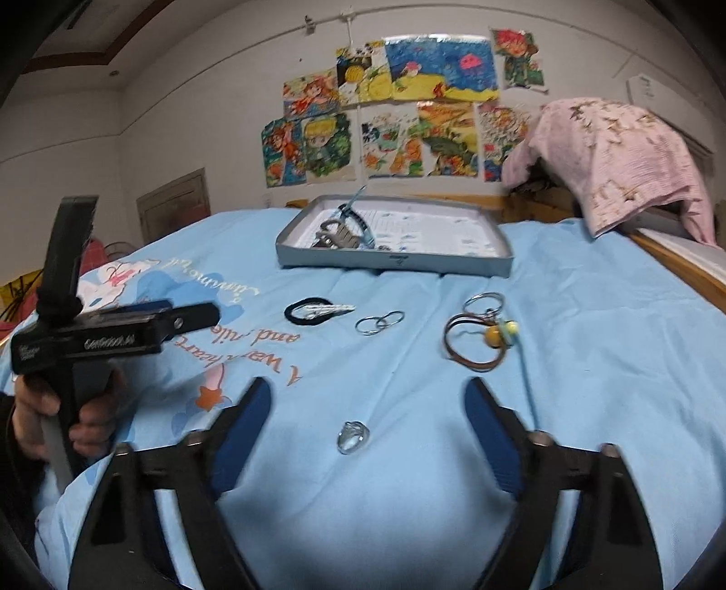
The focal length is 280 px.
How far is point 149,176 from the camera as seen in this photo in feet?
4.933

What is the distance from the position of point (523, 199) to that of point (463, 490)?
1.187 m

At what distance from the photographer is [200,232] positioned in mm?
487

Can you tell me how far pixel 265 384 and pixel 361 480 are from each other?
6.4 centimetres

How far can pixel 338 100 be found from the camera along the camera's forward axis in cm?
106.5

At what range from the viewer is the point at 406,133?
1.076 meters

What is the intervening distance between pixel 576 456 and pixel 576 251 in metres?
0.402

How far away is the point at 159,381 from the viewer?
7.45 inches

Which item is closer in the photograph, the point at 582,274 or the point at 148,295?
the point at 582,274

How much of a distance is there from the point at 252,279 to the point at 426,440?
0.333m

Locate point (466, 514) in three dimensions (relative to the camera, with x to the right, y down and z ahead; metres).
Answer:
(0.046, 0.093, 0.094)

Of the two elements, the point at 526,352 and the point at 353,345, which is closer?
the point at 526,352

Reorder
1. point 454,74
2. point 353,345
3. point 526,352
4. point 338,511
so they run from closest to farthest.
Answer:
point 338,511 < point 526,352 < point 353,345 < point 454,74

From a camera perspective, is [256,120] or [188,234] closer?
[188,234]

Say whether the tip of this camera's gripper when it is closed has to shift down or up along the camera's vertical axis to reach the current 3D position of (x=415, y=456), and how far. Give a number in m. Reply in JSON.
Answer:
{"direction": "down", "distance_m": 0.038}

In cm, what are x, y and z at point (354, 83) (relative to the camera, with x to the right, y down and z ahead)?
(-5.0, -105.1, 100.8)

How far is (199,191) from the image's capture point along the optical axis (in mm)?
1462

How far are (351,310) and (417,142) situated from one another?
3.631ft

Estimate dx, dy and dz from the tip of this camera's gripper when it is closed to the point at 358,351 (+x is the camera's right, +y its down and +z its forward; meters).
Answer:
(-0.006, 0.000, 0.096)

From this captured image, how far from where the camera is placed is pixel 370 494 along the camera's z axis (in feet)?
0.349

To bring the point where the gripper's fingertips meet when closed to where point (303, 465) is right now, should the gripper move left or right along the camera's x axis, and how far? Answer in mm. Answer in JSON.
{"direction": "left", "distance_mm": 33}

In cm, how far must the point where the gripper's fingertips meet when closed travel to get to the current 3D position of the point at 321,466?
5.1

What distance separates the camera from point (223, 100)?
1156mm

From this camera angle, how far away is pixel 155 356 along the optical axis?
210 mm

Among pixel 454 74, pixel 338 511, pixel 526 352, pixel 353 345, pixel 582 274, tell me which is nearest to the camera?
pixel 338 511

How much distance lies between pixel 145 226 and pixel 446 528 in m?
2.598

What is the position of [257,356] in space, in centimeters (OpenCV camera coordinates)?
(-9.1, 4.3, 22.4)
